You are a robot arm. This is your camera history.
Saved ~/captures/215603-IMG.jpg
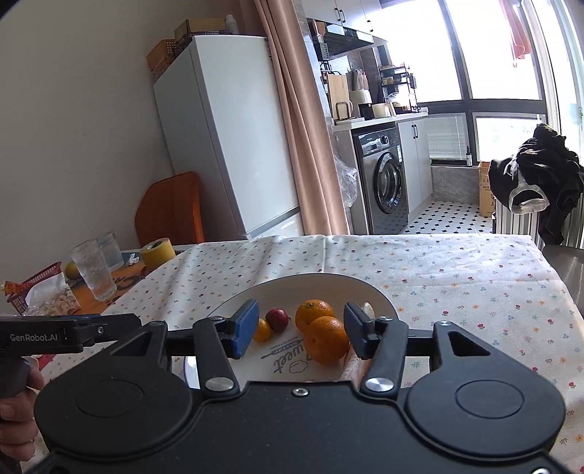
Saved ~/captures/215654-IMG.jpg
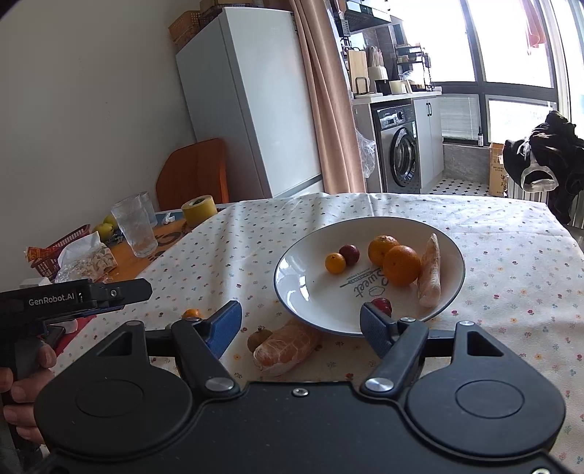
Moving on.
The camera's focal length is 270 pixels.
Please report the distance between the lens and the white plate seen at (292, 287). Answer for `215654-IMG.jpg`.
Approx. 29.3 cm
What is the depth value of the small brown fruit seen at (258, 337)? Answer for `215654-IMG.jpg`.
Approx. 24.3 cm
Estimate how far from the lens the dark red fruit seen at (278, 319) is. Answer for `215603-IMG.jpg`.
Approx. 28.6 cm
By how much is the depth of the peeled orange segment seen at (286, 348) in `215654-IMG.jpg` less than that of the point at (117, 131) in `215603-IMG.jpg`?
85.4 cm
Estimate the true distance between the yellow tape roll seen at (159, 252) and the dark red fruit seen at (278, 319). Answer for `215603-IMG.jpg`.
Approx. 39.9 cm
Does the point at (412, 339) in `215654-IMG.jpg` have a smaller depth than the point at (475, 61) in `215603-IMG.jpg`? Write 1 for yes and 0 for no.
1
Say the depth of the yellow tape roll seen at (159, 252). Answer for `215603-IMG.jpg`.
Approx. 55.2 cm
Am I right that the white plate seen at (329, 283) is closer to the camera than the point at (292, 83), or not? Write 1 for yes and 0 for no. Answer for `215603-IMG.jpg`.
1
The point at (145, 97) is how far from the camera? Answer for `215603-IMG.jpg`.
Approx. 114.3 cm
